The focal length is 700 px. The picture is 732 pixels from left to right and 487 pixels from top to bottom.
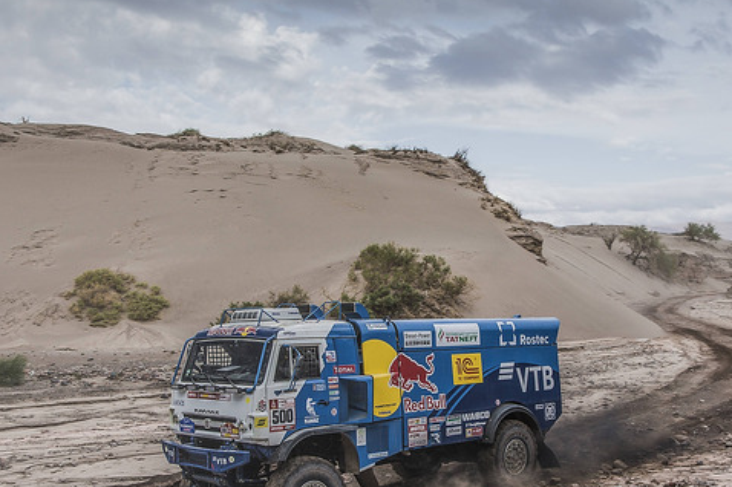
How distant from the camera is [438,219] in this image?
146 feet

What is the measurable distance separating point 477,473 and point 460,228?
32.5 meters

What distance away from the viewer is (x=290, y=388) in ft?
29.1

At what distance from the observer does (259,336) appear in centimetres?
910

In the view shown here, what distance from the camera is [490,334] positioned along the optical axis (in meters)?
11.3

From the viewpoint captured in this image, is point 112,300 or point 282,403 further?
point 112,300

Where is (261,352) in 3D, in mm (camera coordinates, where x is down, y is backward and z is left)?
(1392, -8905, 1331)

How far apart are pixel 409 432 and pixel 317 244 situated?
29866 mm

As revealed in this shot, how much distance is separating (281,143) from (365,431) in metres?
48.4

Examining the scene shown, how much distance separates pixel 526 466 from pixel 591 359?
1573 centimetres

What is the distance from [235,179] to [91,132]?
51.6ft

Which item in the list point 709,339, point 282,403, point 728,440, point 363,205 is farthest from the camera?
point 363,205

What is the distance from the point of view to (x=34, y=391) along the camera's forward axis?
762 inches

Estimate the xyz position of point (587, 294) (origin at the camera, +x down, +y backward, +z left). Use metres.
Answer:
(2.87, -38.80, -12.37)

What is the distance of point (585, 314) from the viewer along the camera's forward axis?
35381 mm

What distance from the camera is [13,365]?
1989cm

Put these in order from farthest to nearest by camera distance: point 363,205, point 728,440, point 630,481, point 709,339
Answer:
1. point 363,205
2. point 709,339
3. point 728,440
4. point 630,481

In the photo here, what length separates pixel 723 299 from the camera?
61.8 m

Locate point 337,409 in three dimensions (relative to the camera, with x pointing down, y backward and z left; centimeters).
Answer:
(221, -930, 37)

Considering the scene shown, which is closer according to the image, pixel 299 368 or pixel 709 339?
pixel 299 368

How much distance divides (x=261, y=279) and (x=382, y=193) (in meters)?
15.5

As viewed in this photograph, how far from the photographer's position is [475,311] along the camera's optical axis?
31.9 meters

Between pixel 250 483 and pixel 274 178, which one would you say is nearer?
pixel 250 483
